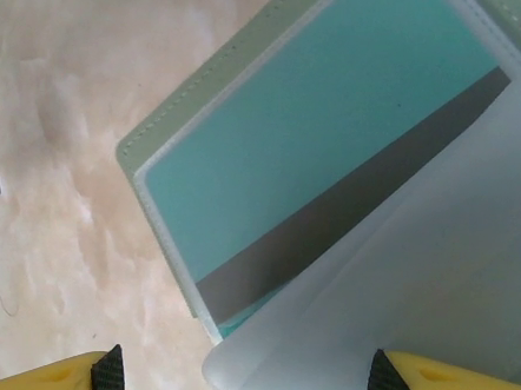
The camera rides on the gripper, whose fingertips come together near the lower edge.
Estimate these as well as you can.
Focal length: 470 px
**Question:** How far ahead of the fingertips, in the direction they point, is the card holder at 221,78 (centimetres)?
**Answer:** 5.5 cm

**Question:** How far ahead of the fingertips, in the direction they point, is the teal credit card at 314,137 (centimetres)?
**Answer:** 3.3 cm

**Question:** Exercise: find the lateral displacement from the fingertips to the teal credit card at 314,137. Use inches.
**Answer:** right 0.6 in

